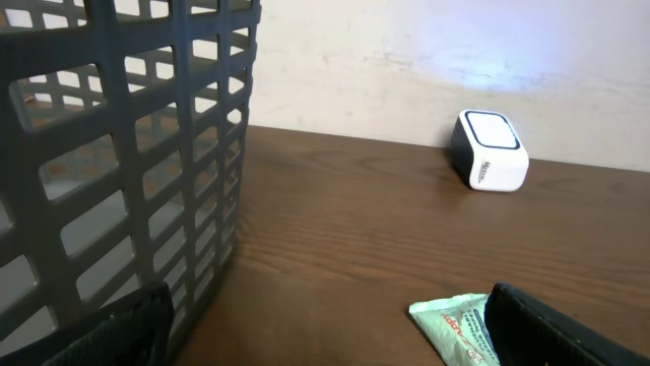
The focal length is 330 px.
Q1. Distance of point (251, 101) from the lens, in cm? Tell me briefly.
A1. About 60.4 cm from the camera.

Q2. Compute the depth of point (496, 101) in camera coordinates. (in cm) Tell me briefly.
A2. The camera is 57.3 cm from point (496, 101).

Q3. How far does the camera sit from point (407, 81), in cm? Tell me briefly.
A3. 56.7 cm, roughly.

Q4. Need the closer of point (403, 224) and point (463, 150) to the camera. Tell me briefly.
A4. Point (403, 224), by the look of it.

Q5. Say which is more distant from the camera: point (264, 131) or point (118, 32). Tell me briefly.
A5. point (264, 131)

